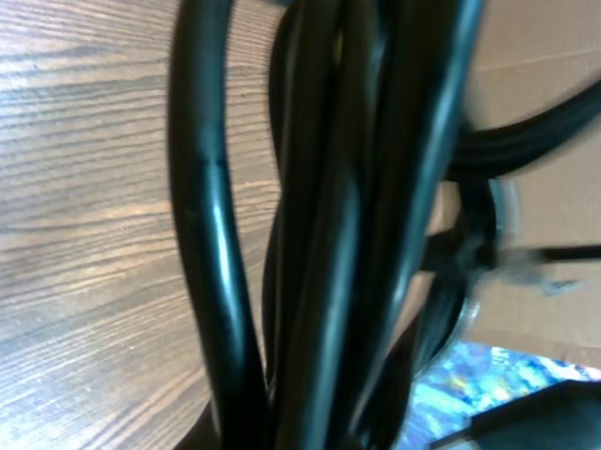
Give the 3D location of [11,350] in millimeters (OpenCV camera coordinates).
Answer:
(-191, 83, 257)

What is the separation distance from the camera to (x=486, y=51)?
2.700 feet

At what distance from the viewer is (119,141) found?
311 millimetres

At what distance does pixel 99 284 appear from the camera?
11.93 inches

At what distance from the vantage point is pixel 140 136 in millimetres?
326

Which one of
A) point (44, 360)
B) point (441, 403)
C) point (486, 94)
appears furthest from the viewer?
point (441, 403)

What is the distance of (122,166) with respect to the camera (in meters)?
0.314

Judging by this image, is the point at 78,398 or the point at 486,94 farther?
the point at 486,94

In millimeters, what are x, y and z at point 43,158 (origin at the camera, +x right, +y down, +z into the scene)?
(-176, -46, 268)

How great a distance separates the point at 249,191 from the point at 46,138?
0.665 feet

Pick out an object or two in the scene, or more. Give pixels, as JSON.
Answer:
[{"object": "cables", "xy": [316, 250]}]

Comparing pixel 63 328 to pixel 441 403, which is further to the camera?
pixel 441 403

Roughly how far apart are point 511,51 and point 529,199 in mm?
289

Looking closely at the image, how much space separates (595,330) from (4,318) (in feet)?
3.127

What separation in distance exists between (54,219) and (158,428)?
0.670 feet

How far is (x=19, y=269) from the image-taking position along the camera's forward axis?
259mm

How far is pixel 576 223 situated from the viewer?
0.791 meters

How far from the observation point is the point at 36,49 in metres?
0.262
